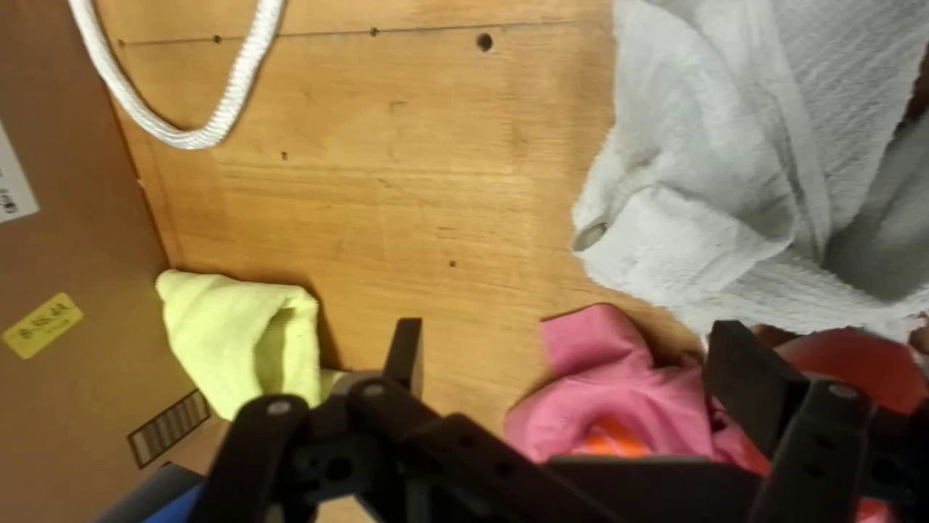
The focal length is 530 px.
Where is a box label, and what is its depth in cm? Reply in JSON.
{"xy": [53, 318], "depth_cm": 40.7}
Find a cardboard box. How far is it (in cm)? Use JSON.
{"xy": [91, 373], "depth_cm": 43.4}
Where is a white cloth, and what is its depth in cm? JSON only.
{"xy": [750, 220], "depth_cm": 21.0}
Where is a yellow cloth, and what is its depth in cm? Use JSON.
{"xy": [240, 324], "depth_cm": 40.7}
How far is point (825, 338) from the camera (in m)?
0.238
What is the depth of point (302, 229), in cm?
40.3
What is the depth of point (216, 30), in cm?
36.7
